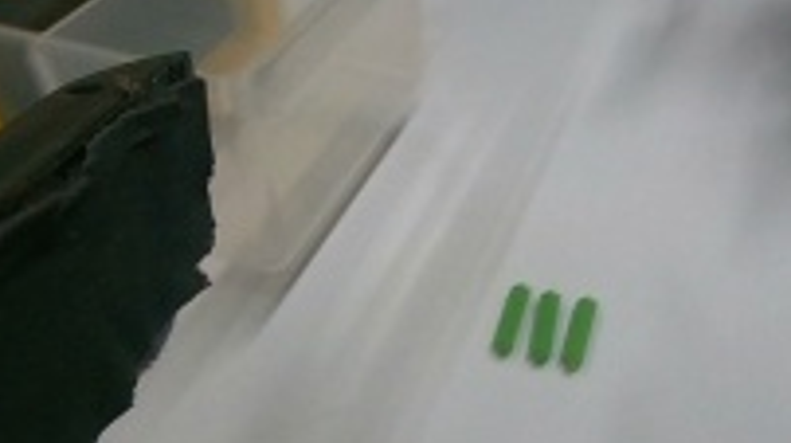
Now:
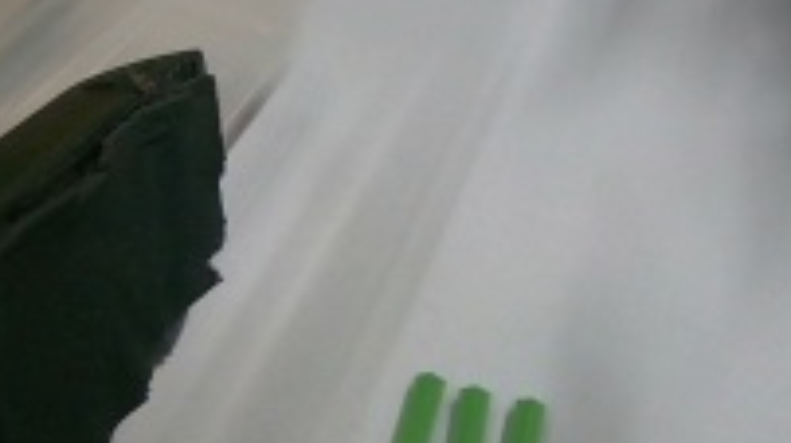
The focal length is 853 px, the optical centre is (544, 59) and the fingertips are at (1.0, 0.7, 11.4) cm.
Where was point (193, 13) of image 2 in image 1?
[353, 69]
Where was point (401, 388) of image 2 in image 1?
[502, 295]
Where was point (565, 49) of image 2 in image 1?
[618, 78]
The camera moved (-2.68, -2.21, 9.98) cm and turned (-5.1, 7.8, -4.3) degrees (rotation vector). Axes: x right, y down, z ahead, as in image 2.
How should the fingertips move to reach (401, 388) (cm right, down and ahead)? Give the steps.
Same point in image 1: (502, 295)
Lens distortion: small
Corrected for the turn = (502, 295) rotated by (5.1, -7.8, 4.3) degrees = (371, 210)
Disparity in y = 210 - 388 = -178 px
Pixels from centre = 210 - 59 = 151 px
Depth = (focal length * move down - pixels from centre * move ahead) / disparity = (853 * (-2.21) - 151 * 9.98) / (-178) = (-1885.13 - 1506.98) / (-178) = -3392.11 / (-178) = 19.1 cm
Right of the camera = (x - centre x) * depth / focal length = (401 - 544) * 19.1 / 853 = -3.2 cm
Down from the camera = (y - centre y) * depth / focal length = (388 - 59) * 19.1 / 853 = 7.4 cm
Offset = (right, down, depth) - fingertips = (-3.2, 7.4, 19.1) - (1.0, 0.7, 11.4) = (-4.2, 6.7, 7.7) cm
Would closing now pinch that exact spot? no
